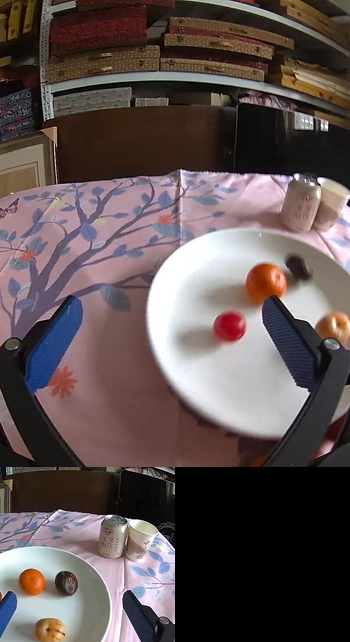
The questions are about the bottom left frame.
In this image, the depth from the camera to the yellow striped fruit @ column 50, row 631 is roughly 0.144 metres.
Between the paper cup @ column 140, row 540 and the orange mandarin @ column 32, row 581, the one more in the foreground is the orange mandarin.
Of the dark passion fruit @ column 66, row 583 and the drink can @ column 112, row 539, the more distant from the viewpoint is the drink can.
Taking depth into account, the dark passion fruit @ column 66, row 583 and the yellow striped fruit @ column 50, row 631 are 0.086 metres apart.
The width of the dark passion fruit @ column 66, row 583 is 0.038 metres.
